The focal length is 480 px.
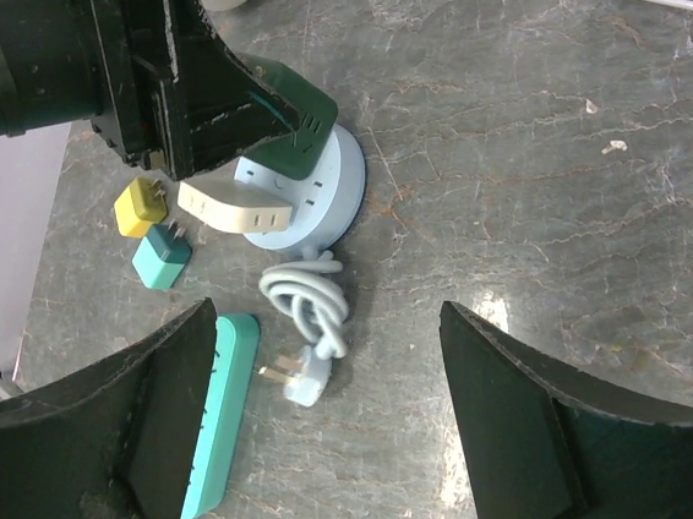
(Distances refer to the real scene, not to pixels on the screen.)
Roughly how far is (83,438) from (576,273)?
9.27 inches

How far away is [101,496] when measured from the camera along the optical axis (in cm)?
7.7

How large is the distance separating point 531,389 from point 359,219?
0.246m

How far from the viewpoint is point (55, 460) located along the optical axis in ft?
0.211

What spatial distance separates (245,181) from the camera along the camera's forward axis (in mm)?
338

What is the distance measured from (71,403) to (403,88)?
0.944 ft

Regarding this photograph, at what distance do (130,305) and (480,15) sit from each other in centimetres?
39.4

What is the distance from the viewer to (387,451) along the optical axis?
0.294 m

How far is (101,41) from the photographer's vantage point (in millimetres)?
179

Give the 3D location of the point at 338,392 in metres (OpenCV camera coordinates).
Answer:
(-0.005, 0.088, 0.318)

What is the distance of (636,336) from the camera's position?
0.751 feet

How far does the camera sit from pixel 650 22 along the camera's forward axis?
23.9cm

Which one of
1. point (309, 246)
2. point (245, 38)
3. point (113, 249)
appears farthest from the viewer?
point (113, 249)

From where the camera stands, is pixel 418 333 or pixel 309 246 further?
pixel 309 246

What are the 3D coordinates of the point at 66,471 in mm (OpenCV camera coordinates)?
(-40, 30, 67)

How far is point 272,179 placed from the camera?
0.327 metres

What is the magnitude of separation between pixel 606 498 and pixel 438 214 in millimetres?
238

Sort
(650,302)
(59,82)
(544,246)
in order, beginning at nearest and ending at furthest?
(59,82), (650,302), (544,246)

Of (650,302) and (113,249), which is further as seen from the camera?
(113,249)

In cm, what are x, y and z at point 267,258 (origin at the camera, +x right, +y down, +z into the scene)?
(-6.1, -0.1, 36.8)

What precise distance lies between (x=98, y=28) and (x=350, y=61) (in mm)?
201

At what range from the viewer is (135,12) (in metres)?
0.190
